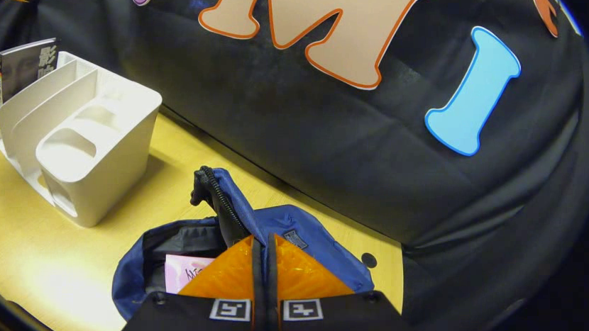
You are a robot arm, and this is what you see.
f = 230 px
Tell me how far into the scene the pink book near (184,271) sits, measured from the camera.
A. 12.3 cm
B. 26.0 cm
B
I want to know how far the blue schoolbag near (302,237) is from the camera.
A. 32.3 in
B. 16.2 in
B
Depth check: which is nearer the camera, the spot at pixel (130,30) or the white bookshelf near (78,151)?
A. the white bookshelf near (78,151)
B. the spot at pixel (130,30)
A
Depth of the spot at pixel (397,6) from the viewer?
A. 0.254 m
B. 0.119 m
A
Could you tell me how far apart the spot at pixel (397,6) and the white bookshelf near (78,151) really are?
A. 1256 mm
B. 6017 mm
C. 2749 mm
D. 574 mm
D
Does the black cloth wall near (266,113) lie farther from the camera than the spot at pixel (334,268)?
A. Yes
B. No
A
